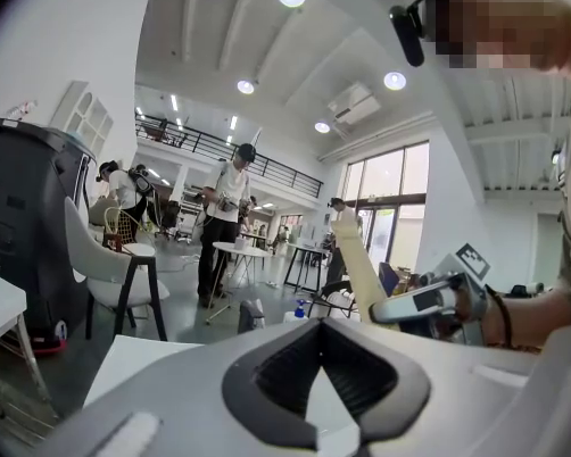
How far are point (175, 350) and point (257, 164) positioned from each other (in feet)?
19.55

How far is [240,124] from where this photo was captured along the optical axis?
17.824 feet

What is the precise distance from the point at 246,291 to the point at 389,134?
534.6cm

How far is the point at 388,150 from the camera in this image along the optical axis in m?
4.43

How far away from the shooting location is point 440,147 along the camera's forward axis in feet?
9.27

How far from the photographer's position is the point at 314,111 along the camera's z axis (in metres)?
5.10

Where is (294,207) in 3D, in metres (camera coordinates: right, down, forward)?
(0.324, -0.831, 6.724)

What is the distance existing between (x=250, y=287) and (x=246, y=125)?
17.649ft

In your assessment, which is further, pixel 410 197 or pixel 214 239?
pixel 410 197

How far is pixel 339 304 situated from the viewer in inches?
52.34

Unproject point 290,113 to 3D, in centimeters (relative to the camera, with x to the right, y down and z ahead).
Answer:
(5.8, -414.0, 559.0)

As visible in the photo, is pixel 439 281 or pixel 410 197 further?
pixel 410 197

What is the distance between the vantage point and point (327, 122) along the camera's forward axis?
512.2 centimetres

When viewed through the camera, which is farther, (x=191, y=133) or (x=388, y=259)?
(x=191, y=133)

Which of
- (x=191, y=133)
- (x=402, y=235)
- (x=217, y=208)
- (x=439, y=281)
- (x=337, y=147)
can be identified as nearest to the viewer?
(x=439, y=281)

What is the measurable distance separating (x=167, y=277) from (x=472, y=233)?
16.171 ft

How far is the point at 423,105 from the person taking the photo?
116.99 inches

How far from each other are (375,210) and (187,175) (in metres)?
5.80

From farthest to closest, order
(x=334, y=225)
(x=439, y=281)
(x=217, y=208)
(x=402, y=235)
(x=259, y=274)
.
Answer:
1. (x=402, y=235)
2. (x=259, y=274)
3. (x=217, y=208)
4. (x=334, y=225)
5. (x=439, y=281)

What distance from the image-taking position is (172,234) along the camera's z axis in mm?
4693

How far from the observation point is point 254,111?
206.63 inches

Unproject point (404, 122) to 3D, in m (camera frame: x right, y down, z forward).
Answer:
(2.983, -2.902, 3.459)

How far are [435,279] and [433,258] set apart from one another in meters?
3.71
